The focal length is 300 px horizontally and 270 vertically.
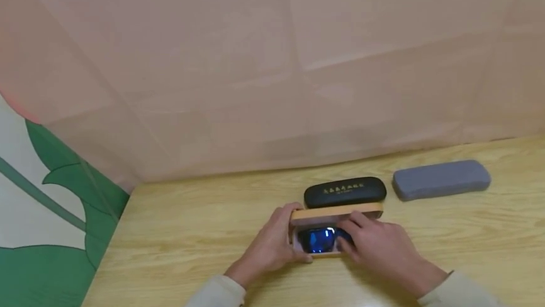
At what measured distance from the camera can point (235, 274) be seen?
428 millimetres

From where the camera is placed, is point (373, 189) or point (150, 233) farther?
point (150, 233)

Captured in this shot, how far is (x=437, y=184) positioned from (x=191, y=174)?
53.7 centimetres

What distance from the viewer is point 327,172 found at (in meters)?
0.687

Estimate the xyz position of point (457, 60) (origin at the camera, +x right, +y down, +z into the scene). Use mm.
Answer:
(306, -170, 513)

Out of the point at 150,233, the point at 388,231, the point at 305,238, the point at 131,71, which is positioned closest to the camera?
the point at 388,231

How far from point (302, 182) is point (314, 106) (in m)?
0.202

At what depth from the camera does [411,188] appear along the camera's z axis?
56.0 cm

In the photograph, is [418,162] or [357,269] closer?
[357,269]

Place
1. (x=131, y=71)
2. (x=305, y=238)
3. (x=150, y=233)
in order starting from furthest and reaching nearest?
(x=150, y=233) > (x=305, y=238) > (x=131, y=71)

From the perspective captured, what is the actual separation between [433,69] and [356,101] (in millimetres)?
133

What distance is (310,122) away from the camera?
1.936 feet

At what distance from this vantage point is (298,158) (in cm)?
67.8

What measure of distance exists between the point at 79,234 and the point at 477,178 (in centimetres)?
76.0

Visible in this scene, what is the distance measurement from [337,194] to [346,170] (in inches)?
4.43

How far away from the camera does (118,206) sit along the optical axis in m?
0.709

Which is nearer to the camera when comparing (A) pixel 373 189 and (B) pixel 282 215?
(B) pixel 282 215

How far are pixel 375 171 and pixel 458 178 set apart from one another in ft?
0.497

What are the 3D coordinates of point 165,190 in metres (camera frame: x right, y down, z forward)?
(-0.268, 0.104, 0.737)

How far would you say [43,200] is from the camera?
50.3 cm

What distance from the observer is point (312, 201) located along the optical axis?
593 mm

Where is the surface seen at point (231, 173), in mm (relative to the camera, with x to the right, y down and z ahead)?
(-101, 57, 731)

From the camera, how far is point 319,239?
0.565 m
